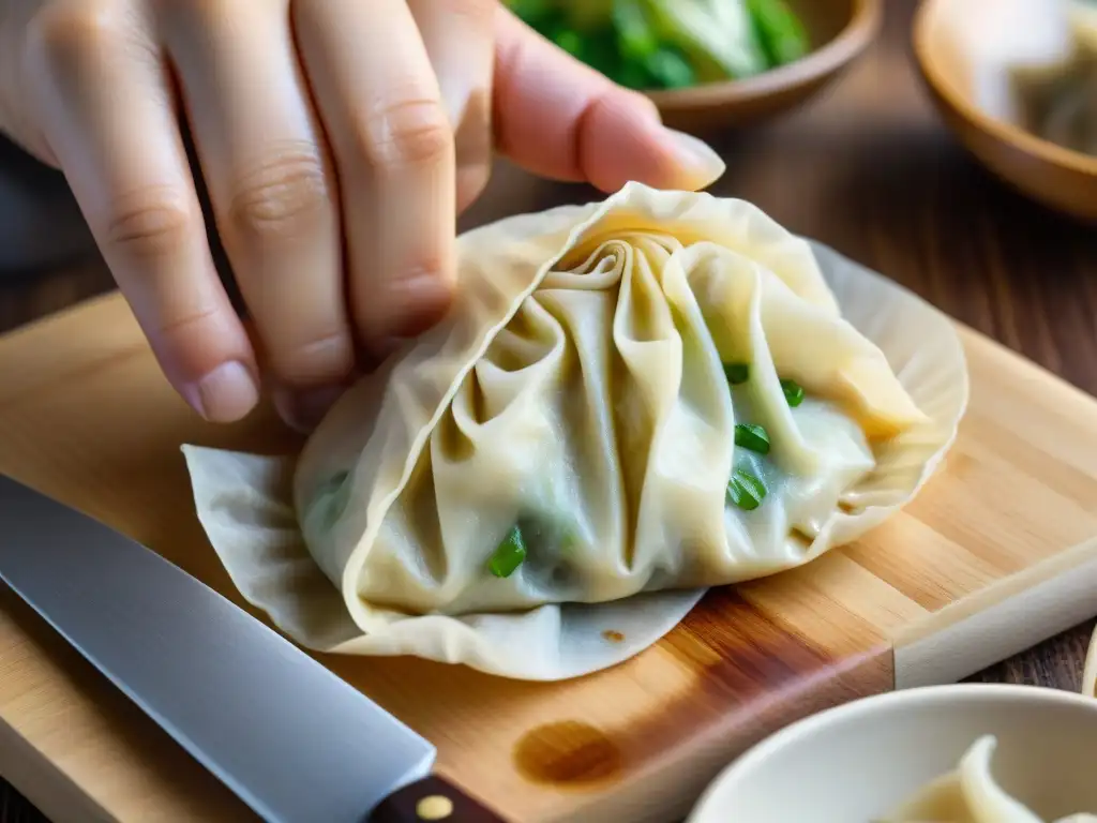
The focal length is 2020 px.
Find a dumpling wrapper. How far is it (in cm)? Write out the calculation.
Location: (590, 442)
Opposite edges: (228, 567), (942, 315)
Size in the image = √((942 - 228)² + (567 - 315)²) = 757 px
True size ≈ 11.0 cm
Distance = focal length · true size / size in the image = 2020 · 11.0 / 757 = 29.4 cm
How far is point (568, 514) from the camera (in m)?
0.29
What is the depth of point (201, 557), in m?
0.30
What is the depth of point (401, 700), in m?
0.28
